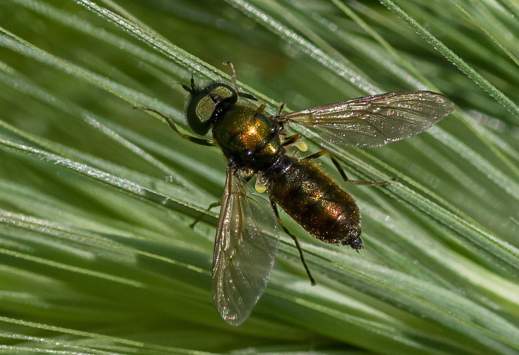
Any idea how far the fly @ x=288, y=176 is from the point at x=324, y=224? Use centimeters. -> Around 0.3 centimeters, point to point.
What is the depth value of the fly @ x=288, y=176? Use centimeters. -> It's roughly 3.6 centimeters from the lens.
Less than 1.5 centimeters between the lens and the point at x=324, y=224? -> no
